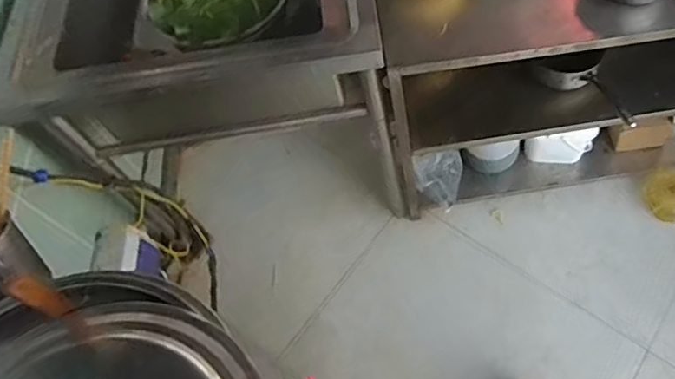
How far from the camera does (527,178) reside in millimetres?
1610

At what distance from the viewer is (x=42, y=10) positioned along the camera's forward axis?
1140 millimetres

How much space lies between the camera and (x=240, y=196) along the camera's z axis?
181.5 cm

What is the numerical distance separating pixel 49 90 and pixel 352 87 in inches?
21.73

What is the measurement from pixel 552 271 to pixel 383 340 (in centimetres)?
51.8

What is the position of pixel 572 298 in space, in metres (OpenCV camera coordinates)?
(0.677, 0.316, 1.563)

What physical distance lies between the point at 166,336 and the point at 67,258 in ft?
2.05

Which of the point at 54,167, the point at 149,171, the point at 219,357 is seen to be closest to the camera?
the point at 219,357

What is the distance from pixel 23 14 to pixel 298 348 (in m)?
0.95

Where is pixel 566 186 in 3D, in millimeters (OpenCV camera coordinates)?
(681, -6, 1596)

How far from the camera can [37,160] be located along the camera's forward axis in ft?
4.06

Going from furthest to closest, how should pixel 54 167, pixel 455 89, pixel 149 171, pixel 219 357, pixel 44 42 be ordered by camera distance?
pixel 149 171, pixel 455 89, pixel 54 167, pixel 44 42, pixel 219 357

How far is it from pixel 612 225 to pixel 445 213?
500 mm

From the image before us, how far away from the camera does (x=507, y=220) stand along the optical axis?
1.61 metres

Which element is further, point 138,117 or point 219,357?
point 138,117

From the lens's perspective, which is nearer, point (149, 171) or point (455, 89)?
point (455, 89)

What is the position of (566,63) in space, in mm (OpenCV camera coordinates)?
(561, -307, 1302)

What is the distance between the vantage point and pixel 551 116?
1.41 meters

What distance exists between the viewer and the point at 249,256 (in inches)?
68.76

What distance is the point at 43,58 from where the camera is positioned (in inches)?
44.38

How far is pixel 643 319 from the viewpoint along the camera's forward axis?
1.51m

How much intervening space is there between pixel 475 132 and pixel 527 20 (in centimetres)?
42.7

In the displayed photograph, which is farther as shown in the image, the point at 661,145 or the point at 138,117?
the point at 661,145
